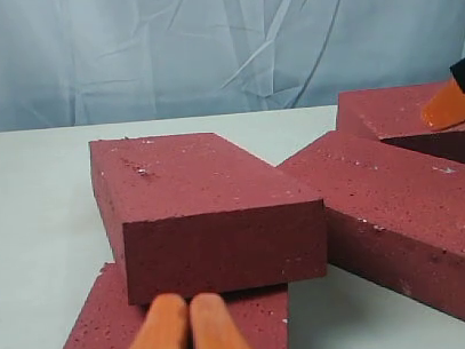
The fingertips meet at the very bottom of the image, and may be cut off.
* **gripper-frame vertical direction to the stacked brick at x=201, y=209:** down
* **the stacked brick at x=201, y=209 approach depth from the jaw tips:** 16.0 centimeters
